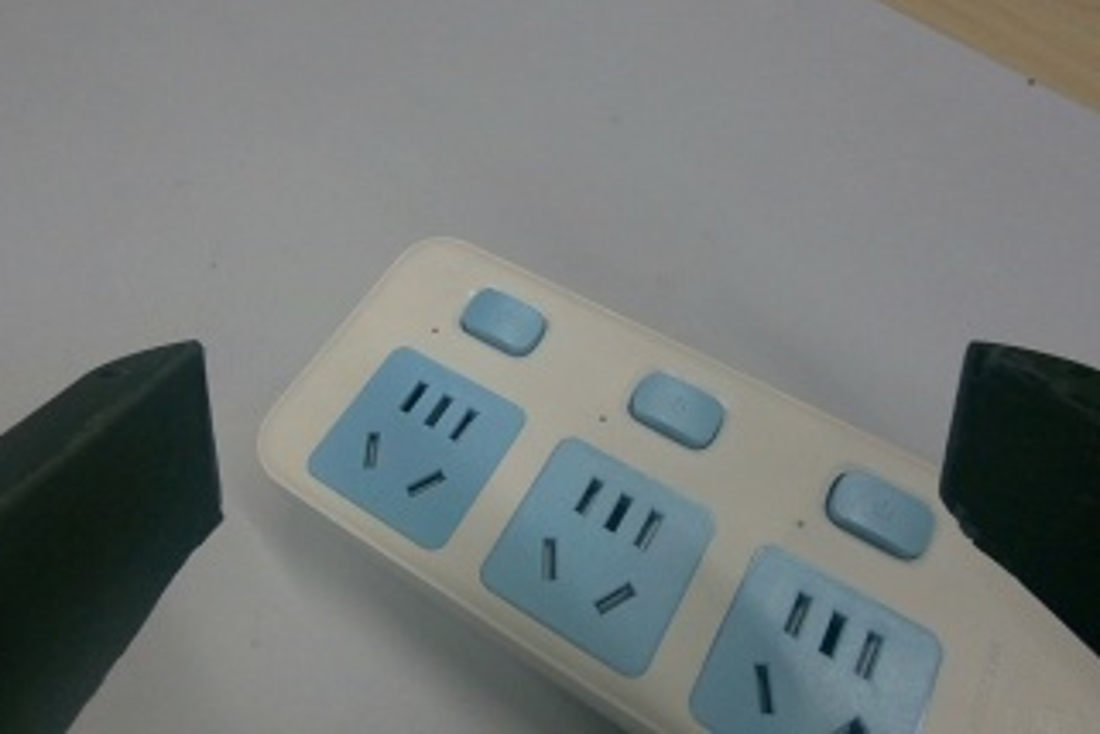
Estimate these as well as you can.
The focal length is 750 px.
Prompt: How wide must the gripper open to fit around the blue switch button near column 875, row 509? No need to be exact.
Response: 0.01 metres

